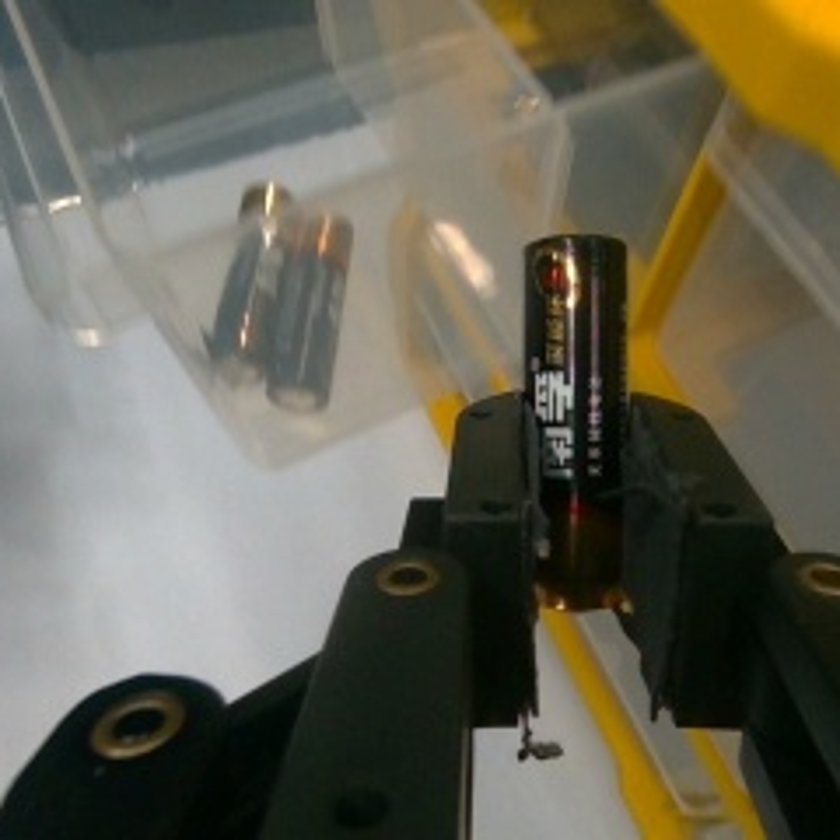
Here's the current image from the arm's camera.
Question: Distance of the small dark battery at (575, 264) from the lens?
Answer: I'd estimate 8.9 cm.

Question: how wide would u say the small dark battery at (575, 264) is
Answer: Roughly 1.1 cm.

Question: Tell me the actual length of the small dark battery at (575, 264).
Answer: It's about 4.4 cm long.

